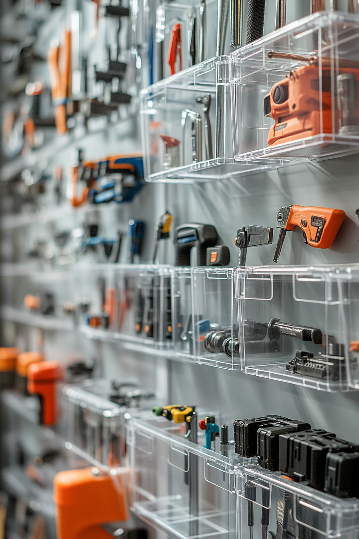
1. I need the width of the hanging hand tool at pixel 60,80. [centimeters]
4.9
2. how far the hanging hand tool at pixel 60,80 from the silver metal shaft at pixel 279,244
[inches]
42.3
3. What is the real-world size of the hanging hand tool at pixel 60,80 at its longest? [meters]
0.260
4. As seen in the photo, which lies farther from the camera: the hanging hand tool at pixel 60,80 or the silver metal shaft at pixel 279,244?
hanging hand tool
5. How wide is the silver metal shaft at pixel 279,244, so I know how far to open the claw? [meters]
0.010
